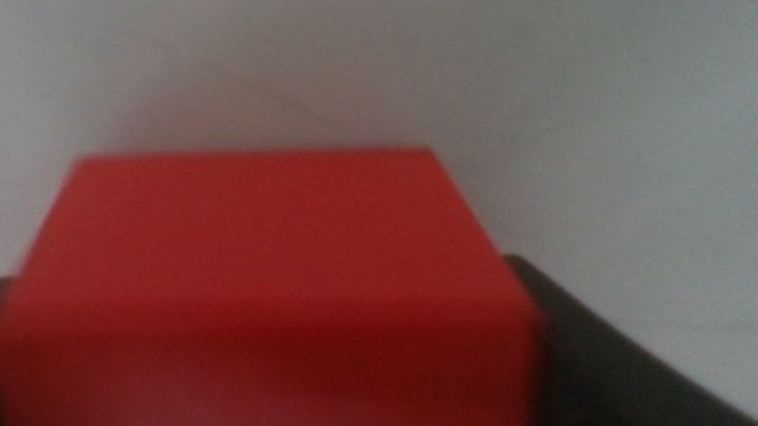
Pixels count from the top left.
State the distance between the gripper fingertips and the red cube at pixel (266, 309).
The Euclidean distance from the gripper fingertips to the red cube at pixel (266, 309) is 0.021 m.

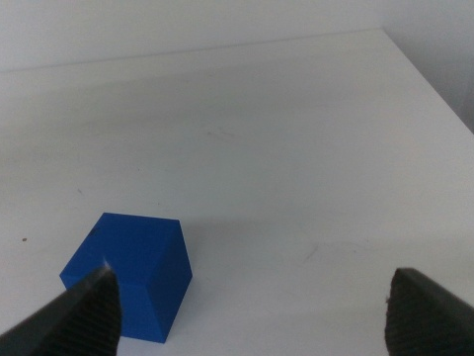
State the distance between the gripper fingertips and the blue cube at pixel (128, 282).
The Euclidean distance from the gripper fingertips to the blue cube at pixel (128, 282) is 0.119 m.

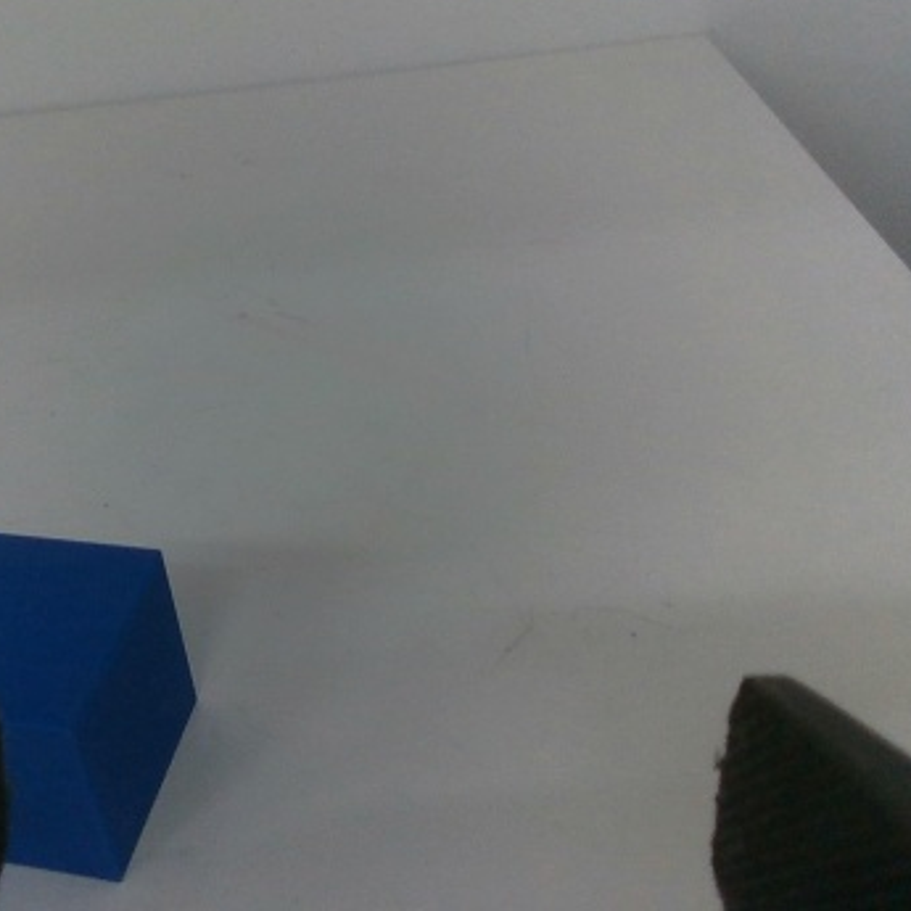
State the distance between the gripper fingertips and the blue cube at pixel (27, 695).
The Euclidean distance from the gripper fingertips to the blue cube at pixel (27, 695) is 0.121 m.

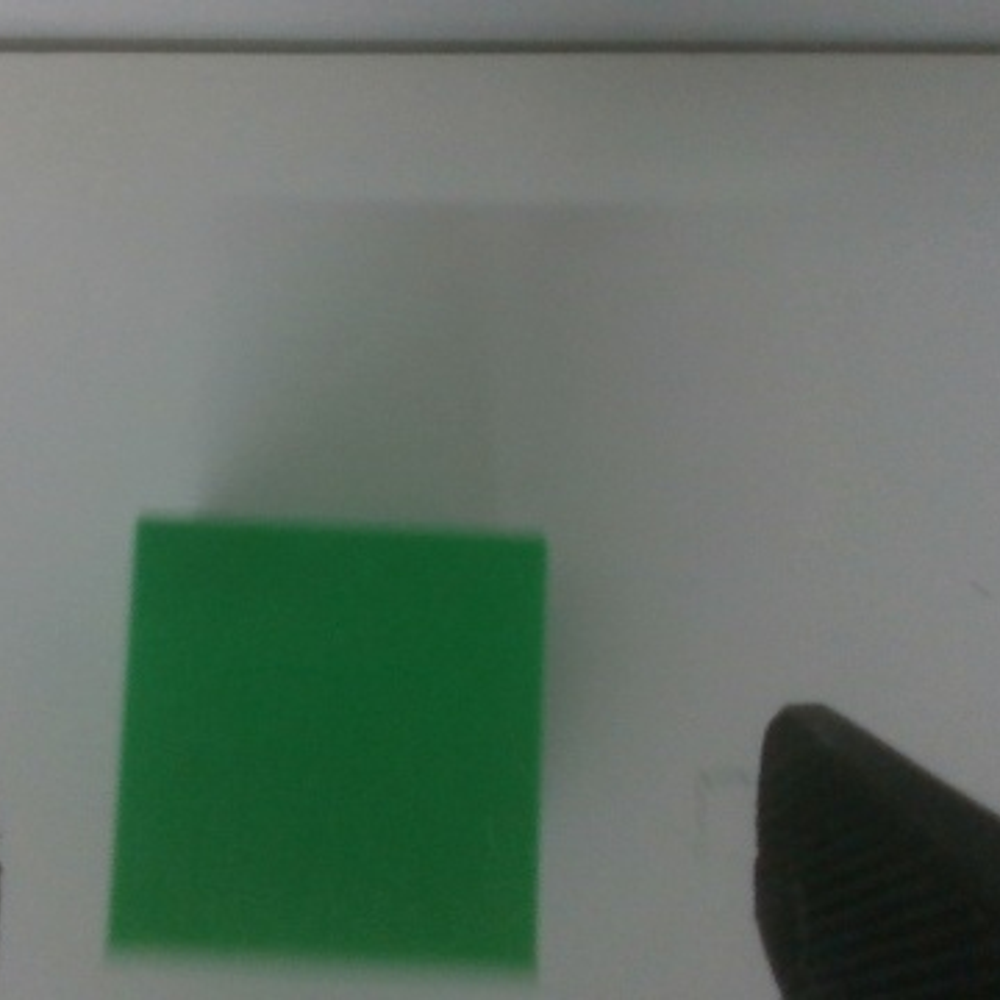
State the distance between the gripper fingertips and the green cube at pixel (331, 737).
The Euclidean distance from the gripper fingertips to the green cube at pixel (331, 737) is 0.032 m.

